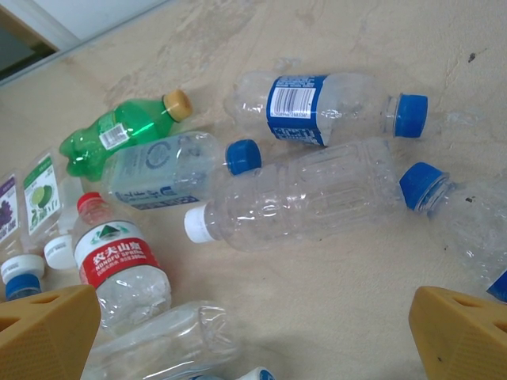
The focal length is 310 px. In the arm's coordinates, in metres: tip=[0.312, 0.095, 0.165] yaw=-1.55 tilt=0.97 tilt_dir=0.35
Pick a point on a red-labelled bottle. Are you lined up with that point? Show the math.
Red-labelled bottle: at (120, 265)
Going straight down, the gripper lands at: (346, 318)
Gap right in the picture ≈ -0.157 m
Gap up in the picture ≈ 0.037 m
Picture right, in the arm's axes = (cos(yaw), sin(yaw)) = (cos(-1.55), sin(-1.55)) = (0.021, -1.000)
Picture up, in the arm's axes = (-sin(yaw), cos(yaw)) = (1.000, 0.021)
Move = gap right × picture right + gap up × picture up = -0.157 × (0.021, -1.000) + 0.037 × (1.000, 0.021) = (0.034, 0.158) m
New position = tip + move = (0.312, 0.095) + (0.034, 0.158) = (0.346, 0.253) m
Length of the move = √(0.034² + 0.158²) = 0.162 m
Lined up (within 0.02 m)? 0.162 ≥ 0.02, so no
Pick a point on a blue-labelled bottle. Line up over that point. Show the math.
Blue-labelled bottle: at (332, 108)
Going straight down, the gripper lands at: (346, 318)
Gap right in the picture ≈ 0.016 m (measured in the arm's xy plane; from this camera angle, the point appears left of the landing spot)
Gap up in the picture ≈ 0.140 m
Picture right, in the arm's axes = (cos(yaw), sin(yaw)) = (cos(-1.55), sin(-1.55)) = (0.021, -1.000)
Picture up, in the arm's axes = (-sin(yaw), cos(yaw)) = (1.000, 0.021)
Move = gap right × picture right + gap up × picture up = 0.016 × (0.021, -1.000) + 0.140 × (1.000, 0.021) = (0.140, -0.013) m
New position = tip + move = (0.312, 0.095) + (0.140, -0.013) = (0.452, 0.082) m
Length of the move = √(0.140² + (-0.013)²) = 0.141 m
Lined up before the move (within 0.02 m)? 0.141 ≥ 0.02, so no
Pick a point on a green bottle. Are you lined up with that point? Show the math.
Green bottle: at (120, 134)
Going straight down, the gripper lands at: (346, 318)
Gap right in the picture ≈ -0.199 m
Gap up in the picture ≈ 0.176 m
Picture right, in the arm's axes = (cos(yaw), sin(yaw)) = (cos(-1.55), sin(-1.55)) = (0.021, -1.000)
Picture up, in the arm's axes = (-sin(yaw), cos(yaw)) = (1.000, 0.021)
Move = gap right × picture right + gap up × picture up = -0.199 × (0.021, -1.000) + 0.176 × (1.000, 0.021) = (0.172, 0.203) m
New position = tip + move = (0.312, 0.095) + (0.172, 0.203) = (0.484, 0.298) m
Length of the move = √(0.172² + 0.203²) = 0.266 m
Lined up (within 0.02 m)? 0.266 ≥ 0.02, so no
